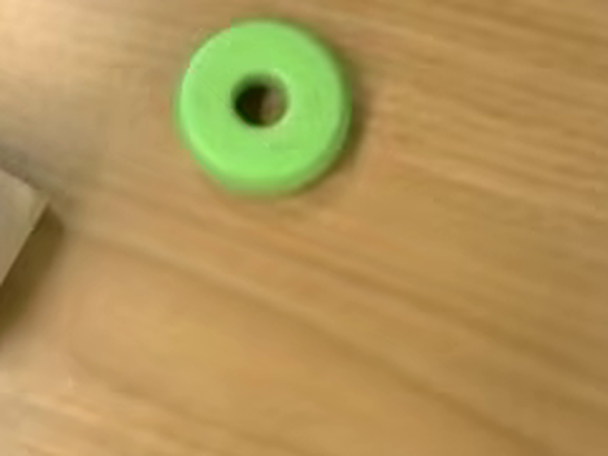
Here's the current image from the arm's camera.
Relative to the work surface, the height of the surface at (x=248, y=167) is 2.1cm.
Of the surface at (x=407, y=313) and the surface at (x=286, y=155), the surface at (x=407, y=313) is lower.
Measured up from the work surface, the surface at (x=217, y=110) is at 2.0cm.
